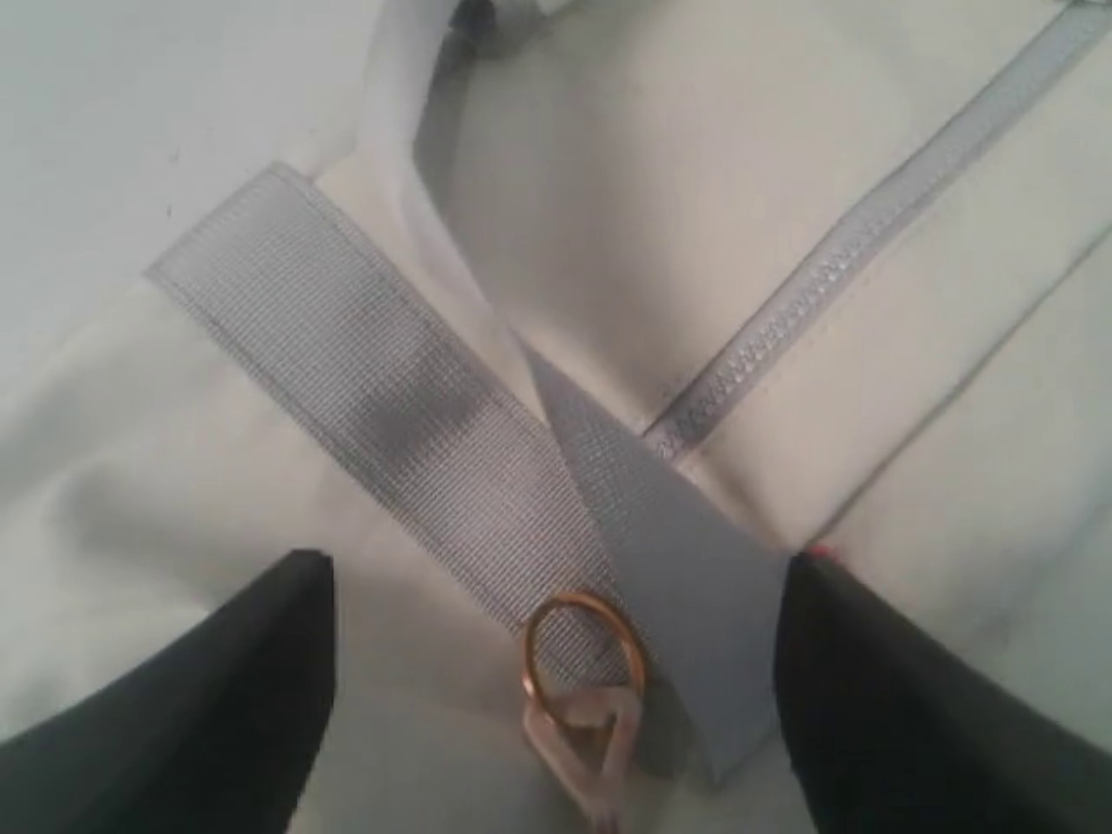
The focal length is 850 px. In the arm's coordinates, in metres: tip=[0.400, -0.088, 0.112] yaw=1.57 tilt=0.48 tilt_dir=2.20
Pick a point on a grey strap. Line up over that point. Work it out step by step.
Grey strap: at (383, 409)
Going straight down, the gripper lands at: (443, 507)
Gap right in the image ~ -0.011 m
Gap up in the image ~ 0.021 m
Image right, in the arm's axes = (cos(yaw), sin(yaw)) = (cos(1.57), sin(1.57)) = (0.001, 1.000)
Image up, in the arm's axes = (-sin(yaw), cos(yaw)) = (-1.000, 0.001)
Move = gap right * image right + gap up * image up = -0.011 * (0.001, 1.000) + 0.021 * (-1.000, 0.001) = (-0.021, -0.011) m
New position = tip + move = (0.400, -0.088) + (-0.021, -0.011) = (0.379, -0.099) m
Distance to move = sqrt((-0.021)**2 + (-0.011)**2) = 0.024 m
Lined up before the move (within 0.02 m)? 0.024 >= 0.02, so no
